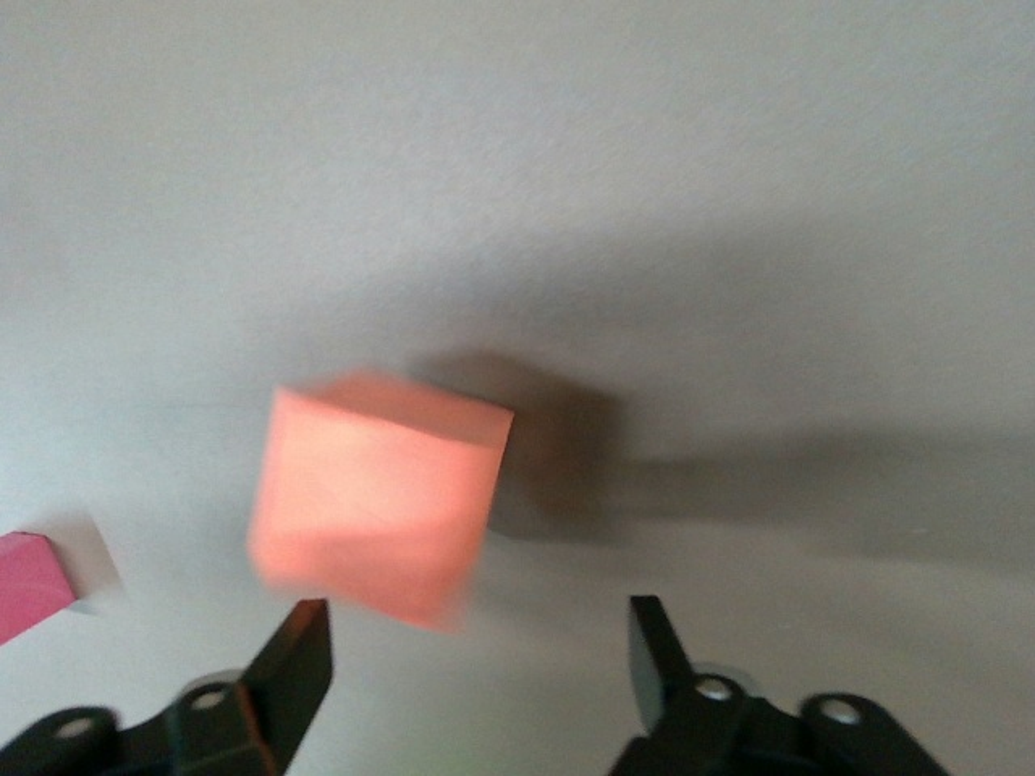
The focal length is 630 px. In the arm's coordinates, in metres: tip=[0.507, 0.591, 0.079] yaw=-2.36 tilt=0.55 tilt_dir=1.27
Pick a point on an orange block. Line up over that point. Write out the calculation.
Orange block: at (382, 464)
Going straight down, the gripper lands at: (579, 501)
Gap right in the image ≈ -0.026 m
Gap up in the image ≈ 0.040 m
Image right, in the arm's axes = (cos(yaw), sin(yaw)) = (cos(-2.36), sin(-2.36)) = (-0.710, -0.704)
Image up, in the arm's axes = (-sin(yaw), cos(yaw)) = (0.704, -0.710)
Move = gap right × image right + gap up × image up = -0.026 × (-0.710, -0.704) + 0.040 × (0.704, -0.710) = (0.047, -0.010) m
Goal = tip + move = (0.507, 0.591) + (0.047, -0.010) = (0.554, 0.581) m
Distance to move = √(0.047² + (-0.010)²) = 0.048 m
Lined up already (within 0.02 m)? 0.048 ≥ 0.02, so no
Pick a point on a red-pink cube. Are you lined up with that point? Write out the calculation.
Red-pink cube: at (34, 586)
Going straight down, the gripper lands at: (579, 501)
Gap right in the image ≈ -0.296 m
Gap up in the image ≈ -0.104 m
Image right, in the arm's axes = (cos(yaw), sin(yaw)) = (cos(-2.36), sin(-2.36)) = (-0.710, -0.704)
Image up, in the arm's axes = (-sin(yaw), cos(yaw)) = (0.704, -0.710)
Move = gap right × image right + gap up × image up = -0.296 × (-0.710, -0.704) + (-0.104) × (0.704, -0.710) = (0.137, 0.282) m
Goal = tip + move = (0.507, 0.591) + (0.137, 0.282) = (0.644, 0.873) m
Distance to move = √(0.137² + 0.282²) = 0.314 m
Lined up (within 0.02 m)? 0.314 ≥ 0.02, so no
